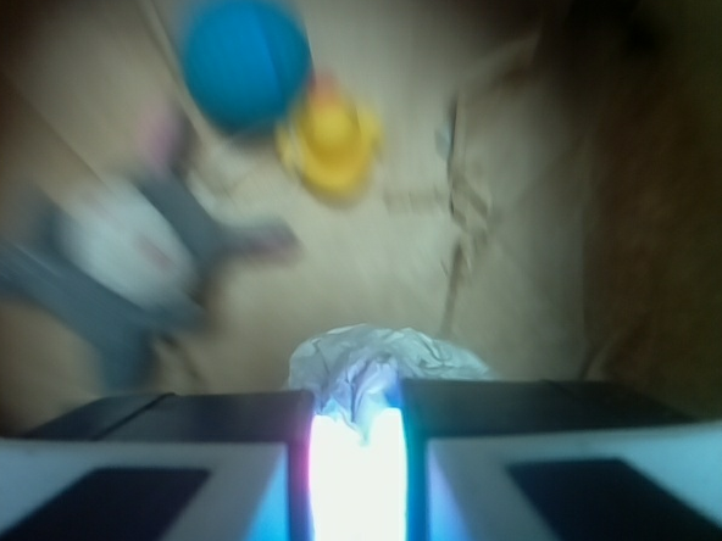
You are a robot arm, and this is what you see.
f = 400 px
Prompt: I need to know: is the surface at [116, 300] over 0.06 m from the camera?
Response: Yep

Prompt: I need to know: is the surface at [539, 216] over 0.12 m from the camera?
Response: Yep

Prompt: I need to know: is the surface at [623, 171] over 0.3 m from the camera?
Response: Nope

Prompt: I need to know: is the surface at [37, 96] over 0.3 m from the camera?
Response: Nope

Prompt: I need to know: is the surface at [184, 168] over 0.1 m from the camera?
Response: Yep

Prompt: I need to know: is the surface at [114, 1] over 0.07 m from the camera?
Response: Yep

